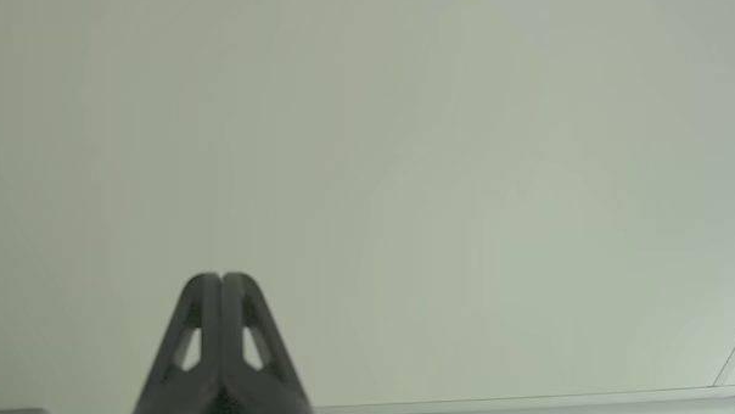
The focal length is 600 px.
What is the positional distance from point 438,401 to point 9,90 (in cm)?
71.6

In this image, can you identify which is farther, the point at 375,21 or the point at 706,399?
the point at 706,399

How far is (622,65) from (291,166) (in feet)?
1.180

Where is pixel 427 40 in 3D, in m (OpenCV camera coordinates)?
(0.056, -0.166, 0.635)

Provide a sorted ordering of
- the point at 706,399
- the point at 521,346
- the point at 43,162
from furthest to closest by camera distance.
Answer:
1. the point at 706,399
2. the point at 521,346
3. the point at 43,162

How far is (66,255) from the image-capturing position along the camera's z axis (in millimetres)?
661

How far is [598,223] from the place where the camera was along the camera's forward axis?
2.607 feet

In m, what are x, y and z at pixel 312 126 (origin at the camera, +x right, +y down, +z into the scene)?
(-0.062, -0.088, 0.651)

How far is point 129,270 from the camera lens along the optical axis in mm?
690

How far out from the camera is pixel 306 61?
0.615 meters

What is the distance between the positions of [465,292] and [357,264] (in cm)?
15.4

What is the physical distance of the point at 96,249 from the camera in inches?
26.24

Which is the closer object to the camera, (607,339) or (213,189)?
(213,189)

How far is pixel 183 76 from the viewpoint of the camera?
592 millimetres

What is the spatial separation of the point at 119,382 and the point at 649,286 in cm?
72.9

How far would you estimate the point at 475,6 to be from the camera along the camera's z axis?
0.629 m

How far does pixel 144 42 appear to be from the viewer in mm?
568

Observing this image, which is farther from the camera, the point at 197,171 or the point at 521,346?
the point at 521,346

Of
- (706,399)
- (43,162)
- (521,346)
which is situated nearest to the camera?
(43,162)

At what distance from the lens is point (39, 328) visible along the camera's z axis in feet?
2.312

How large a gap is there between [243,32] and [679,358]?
780 mm

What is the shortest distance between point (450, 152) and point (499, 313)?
0.258 m

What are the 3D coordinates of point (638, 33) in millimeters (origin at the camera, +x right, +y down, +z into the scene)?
(267, -175, 681)
